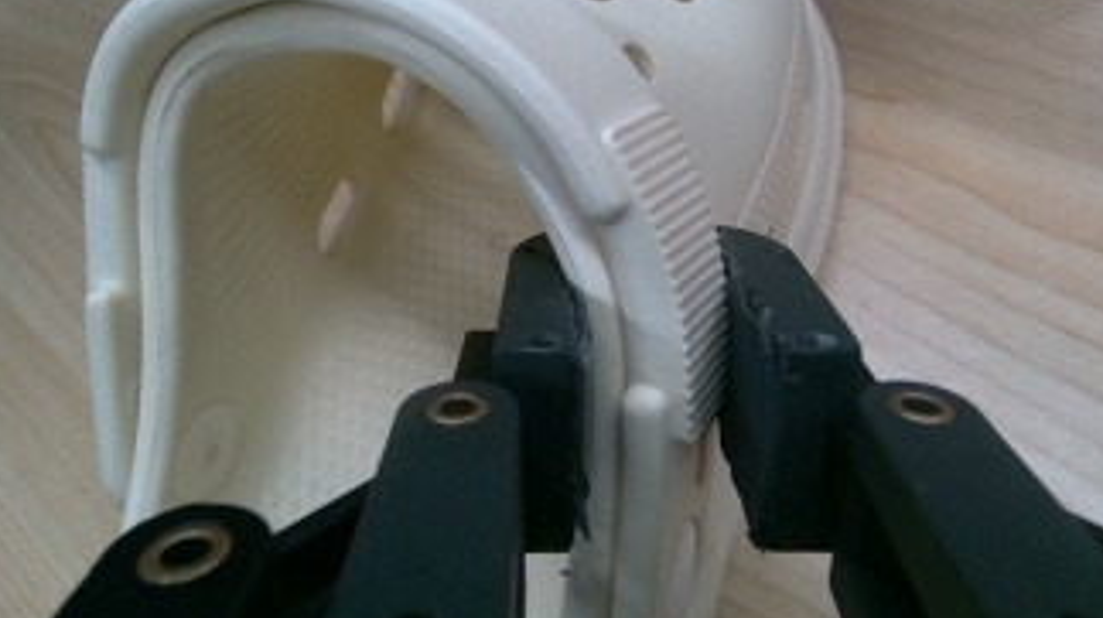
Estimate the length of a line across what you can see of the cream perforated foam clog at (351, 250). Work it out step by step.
Real size ≈ 13.4 cm
Opposite edges: (90, 250), (821, 250)
Size in the image = 821 − 90 = 731 px
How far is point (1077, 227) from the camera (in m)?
0.154
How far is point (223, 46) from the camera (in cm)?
9.4
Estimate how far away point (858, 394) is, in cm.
7.3
